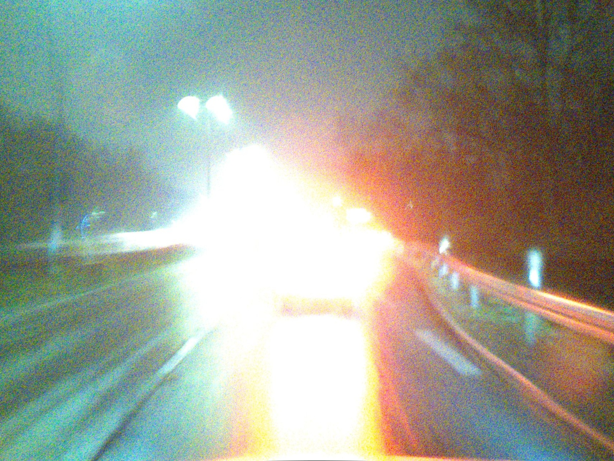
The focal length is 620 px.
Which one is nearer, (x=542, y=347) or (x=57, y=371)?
(x=57, y=371)

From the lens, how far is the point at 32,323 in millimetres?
9953

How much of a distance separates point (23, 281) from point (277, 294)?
6.65 m

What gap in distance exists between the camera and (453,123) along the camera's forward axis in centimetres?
2586

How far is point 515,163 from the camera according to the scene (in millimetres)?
27194

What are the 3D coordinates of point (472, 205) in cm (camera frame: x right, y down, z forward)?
(773, -110, 2884)

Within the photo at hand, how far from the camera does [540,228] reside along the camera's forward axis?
54.5 feet

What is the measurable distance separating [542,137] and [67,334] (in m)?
19.7

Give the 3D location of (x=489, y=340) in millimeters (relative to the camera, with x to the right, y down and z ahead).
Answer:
(2460, 1419, 8334)

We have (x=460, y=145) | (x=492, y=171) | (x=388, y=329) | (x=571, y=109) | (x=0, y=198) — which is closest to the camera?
(x=388, y=329)

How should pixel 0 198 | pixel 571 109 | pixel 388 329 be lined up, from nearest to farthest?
pixel 388 329, pixel 571 109, pixel 0 198

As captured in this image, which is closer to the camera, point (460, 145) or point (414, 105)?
point (460, 145)

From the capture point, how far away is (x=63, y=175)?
1708cm

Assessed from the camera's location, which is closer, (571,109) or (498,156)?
(571,109)

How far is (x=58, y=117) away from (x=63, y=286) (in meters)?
4.60

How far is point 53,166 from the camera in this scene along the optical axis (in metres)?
16.9

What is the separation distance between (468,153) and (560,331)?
723 inches

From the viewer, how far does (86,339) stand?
28.4 feet

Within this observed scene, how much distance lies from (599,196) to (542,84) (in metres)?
10.5

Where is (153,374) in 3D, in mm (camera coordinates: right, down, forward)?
(-1640, 1467, 6641)

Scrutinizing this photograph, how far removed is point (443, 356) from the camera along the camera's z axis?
7577 mm

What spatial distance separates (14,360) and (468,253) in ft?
88.1

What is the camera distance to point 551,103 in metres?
23.2
